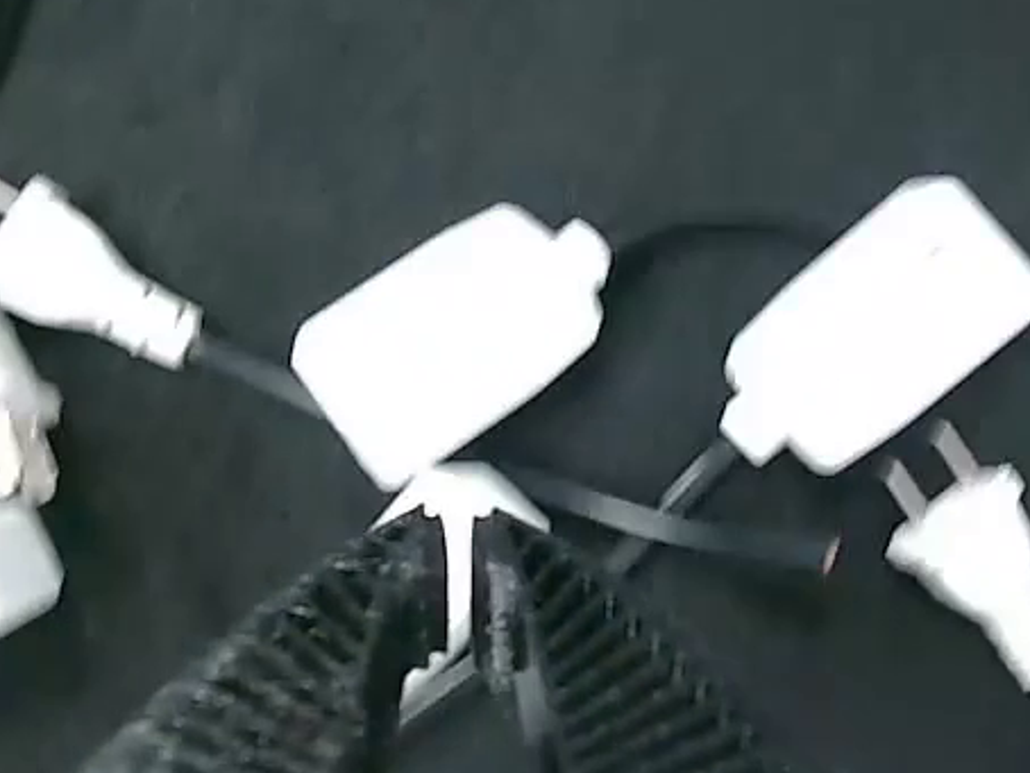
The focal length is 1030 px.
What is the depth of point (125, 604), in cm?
20.0
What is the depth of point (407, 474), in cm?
17.7
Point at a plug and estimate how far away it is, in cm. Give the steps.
Pixel: (978, 549)
Opposite edges: (941, 605), (1026, 513)
Span in pixels = sqrt((1026 - 941)^2 + (605 - 513)^2) = 125 px
Real span ≈ 2.4 cm
Distance = focal length * real span / span in pixels = 1030 * 2.4 / 125 = 19.8 cm
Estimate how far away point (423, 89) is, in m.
0.201
